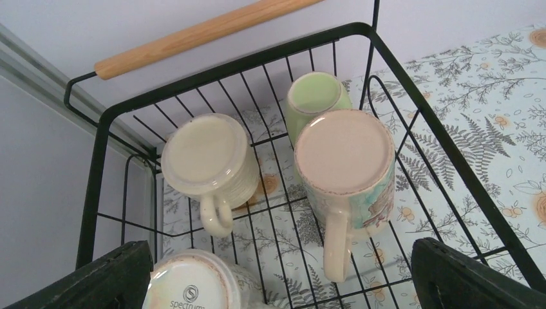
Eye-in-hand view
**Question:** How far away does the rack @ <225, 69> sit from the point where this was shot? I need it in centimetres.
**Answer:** Around 29.9 cm.

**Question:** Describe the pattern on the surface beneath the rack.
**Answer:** Grey leafy sprigs and orange flowers

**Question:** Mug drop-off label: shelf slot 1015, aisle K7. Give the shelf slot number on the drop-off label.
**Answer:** 1015

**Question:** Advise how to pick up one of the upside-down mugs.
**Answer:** Grip it gently by the handle

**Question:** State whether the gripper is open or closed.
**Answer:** The gripper is open.

